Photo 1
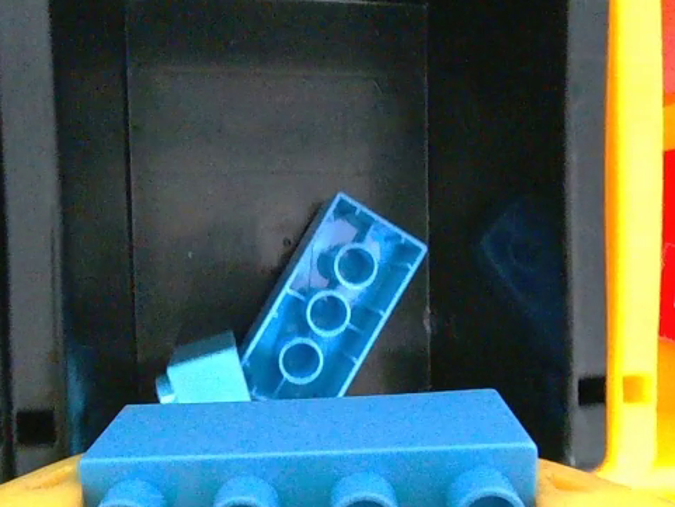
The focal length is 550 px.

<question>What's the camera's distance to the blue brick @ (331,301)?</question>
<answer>0.163 m</answer>
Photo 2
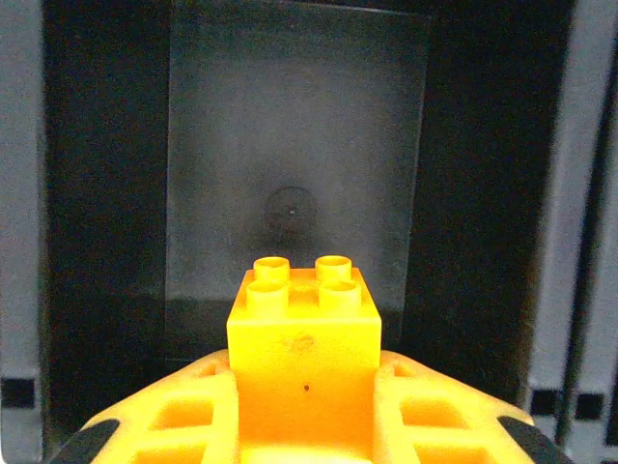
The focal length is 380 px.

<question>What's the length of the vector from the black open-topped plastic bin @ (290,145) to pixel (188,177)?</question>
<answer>0.041 m</answer>
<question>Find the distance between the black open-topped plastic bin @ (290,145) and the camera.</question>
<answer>0.146 m</answer>
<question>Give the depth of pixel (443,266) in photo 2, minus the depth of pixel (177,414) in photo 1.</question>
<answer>0.044 m</answer>
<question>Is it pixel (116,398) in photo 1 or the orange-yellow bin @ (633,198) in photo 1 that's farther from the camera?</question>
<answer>pixel (116,398) in photo 1</answer>
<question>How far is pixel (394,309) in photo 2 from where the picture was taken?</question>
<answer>0.156 m</answer>
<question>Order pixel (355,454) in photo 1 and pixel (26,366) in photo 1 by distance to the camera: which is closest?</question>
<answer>pixel (355,454) in photo 1</answer>
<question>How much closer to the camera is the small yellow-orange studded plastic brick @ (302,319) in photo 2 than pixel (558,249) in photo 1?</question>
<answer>0.042 m</answer>
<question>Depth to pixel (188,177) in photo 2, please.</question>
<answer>0.145 m</answer>
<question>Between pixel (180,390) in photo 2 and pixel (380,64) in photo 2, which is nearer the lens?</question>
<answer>pixel (180,390) in photo 2</answer>
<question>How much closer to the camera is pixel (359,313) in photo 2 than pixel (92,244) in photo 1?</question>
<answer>0.041 m</answer>
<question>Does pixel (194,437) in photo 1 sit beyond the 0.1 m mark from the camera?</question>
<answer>no</answer>
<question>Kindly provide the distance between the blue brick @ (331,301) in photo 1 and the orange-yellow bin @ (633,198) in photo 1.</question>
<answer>0.082 m</answer>
